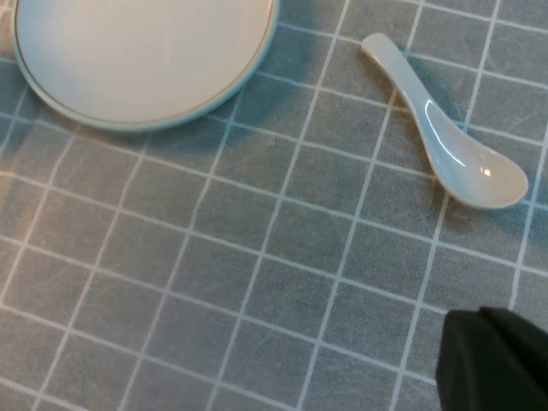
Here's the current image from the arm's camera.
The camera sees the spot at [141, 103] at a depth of 33.8 cm.
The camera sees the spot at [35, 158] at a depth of 35.0 cm.
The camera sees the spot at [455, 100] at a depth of 33.2 cm.
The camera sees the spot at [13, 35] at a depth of 36.0 cm.
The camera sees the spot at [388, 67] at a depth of 33.0 cm.
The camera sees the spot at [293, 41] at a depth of 35.7 cm.
